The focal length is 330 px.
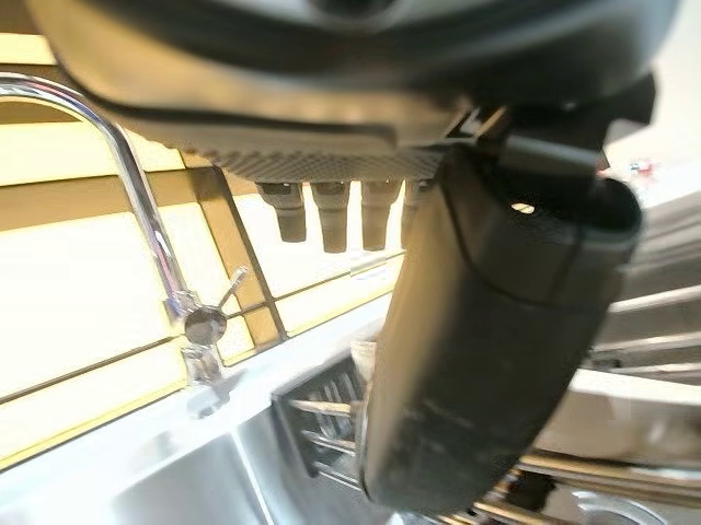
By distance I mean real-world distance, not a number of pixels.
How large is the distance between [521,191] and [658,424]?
0.264 feet

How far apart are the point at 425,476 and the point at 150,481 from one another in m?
0.318

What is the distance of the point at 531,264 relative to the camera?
0.162 feet

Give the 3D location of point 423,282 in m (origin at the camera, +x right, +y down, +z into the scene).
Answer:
(0.011, 0.001, 0.061)

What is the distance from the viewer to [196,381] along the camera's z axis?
1.119 ft

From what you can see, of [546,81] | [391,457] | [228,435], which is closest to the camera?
[546,81]

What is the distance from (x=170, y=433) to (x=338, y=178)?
1.076ft

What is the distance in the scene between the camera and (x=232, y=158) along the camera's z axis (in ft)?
0.231

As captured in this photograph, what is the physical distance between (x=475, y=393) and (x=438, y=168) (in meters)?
0.042

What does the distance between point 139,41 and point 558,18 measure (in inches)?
2.11

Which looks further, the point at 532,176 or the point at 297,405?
the point at 297,405

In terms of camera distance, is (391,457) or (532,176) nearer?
(532,176)

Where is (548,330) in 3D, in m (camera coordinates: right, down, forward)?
(0.030, 0.009, 0.054)

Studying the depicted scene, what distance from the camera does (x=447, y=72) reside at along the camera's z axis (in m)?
0.047

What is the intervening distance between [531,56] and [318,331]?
16.90 inches

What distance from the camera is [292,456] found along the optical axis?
0.343m

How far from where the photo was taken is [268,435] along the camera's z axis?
341mm

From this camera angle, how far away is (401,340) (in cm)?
6.8

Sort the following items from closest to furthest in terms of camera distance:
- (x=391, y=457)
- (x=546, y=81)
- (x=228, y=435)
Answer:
1. (x=546, y=81)
2. (x=391, y=457)
3. (x=228, y=435)

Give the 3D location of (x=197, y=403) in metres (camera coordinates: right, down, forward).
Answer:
(-0.162, 0.124, 0.325)

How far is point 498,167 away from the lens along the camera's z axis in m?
0.052

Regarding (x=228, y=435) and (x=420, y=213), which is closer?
(x=420, y=213)

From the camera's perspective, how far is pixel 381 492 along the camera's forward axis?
88mm
